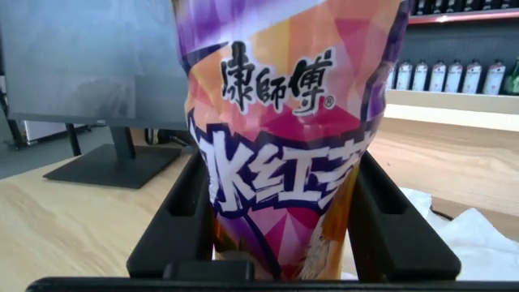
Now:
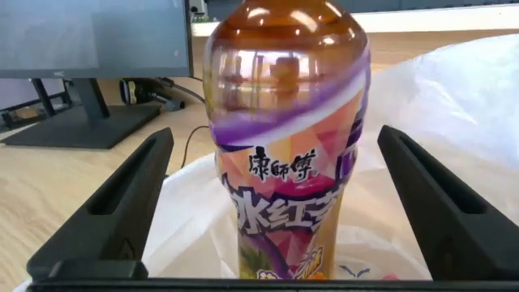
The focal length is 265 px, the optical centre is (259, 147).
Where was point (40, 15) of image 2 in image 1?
[93, 74]
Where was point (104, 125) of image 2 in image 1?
[132, 165]
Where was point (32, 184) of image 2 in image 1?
[76, 219]
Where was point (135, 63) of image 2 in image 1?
[167, 118]
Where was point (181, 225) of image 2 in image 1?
hidden
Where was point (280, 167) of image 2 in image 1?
moved
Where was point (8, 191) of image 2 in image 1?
[58, 224]
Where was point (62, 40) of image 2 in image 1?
[107, 94]
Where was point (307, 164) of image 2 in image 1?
moved
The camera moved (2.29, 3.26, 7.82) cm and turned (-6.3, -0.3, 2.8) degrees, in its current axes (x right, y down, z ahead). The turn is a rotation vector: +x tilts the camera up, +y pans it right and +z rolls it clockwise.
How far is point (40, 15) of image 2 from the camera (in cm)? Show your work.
In image 1: (93, 74)
Lens distortion: small
Without the rotation = (93, 74) rotated by (6.3, 0.3, -2.8) degrees = (85, 50)
Disparity in x = 85 - 40 = 45 px
Pixels from centre = 85 - 259 = -174 px
Depth = (focal length × move right - pixels from centre × move ahead) / disparity = (265 × 2.29 - (-174) × 7.82) / 45 = (606.85 - (-1360.68)) / 45 = 1967.53 / 45 = 43.7 cm
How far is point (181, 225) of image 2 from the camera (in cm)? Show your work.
In image 1: hidden, so can't triangulate
Estimated depth ≈ 18.6 cm
